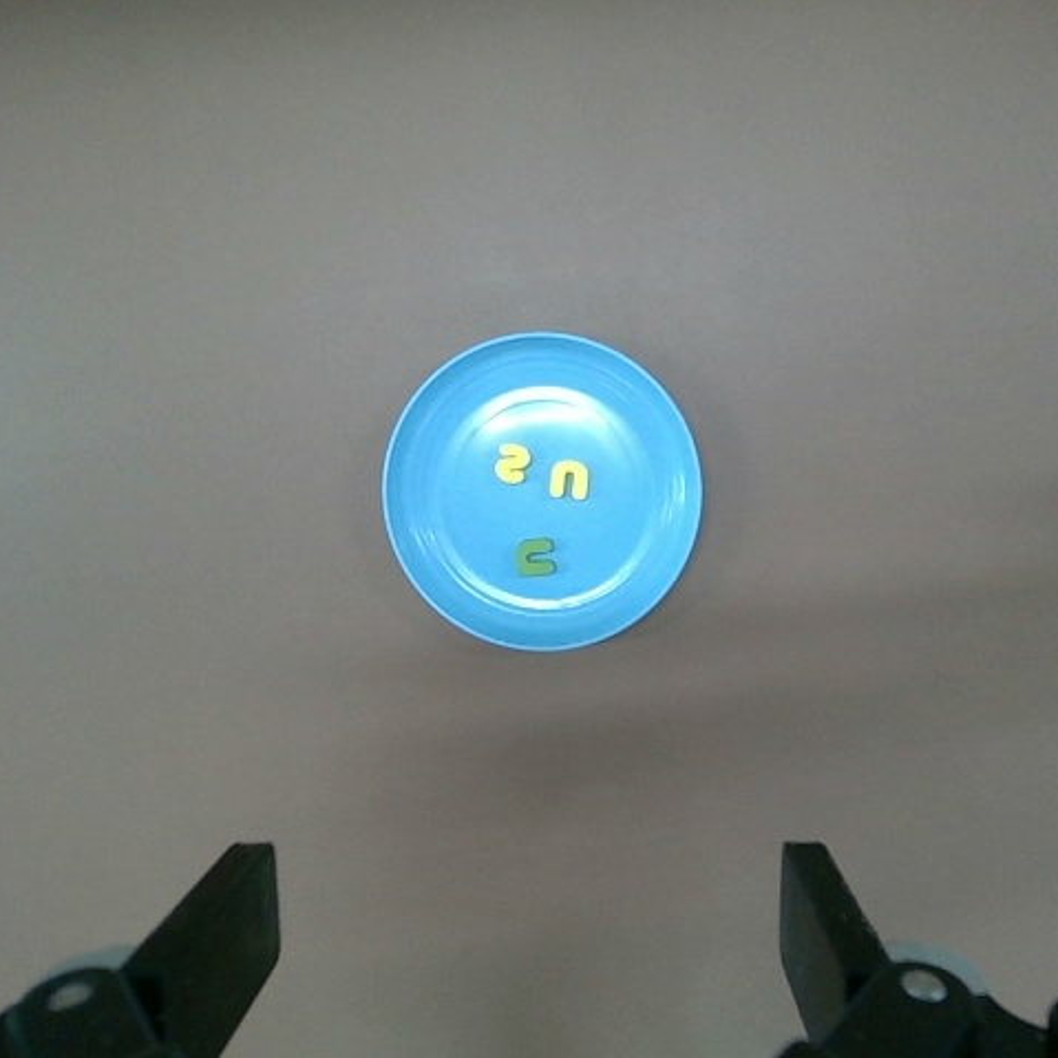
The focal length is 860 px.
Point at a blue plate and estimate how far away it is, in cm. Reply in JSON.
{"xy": [447, 564], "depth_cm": 54.9}
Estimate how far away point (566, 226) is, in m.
0.534
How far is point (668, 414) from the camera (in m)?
0.523
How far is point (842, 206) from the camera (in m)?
0.529
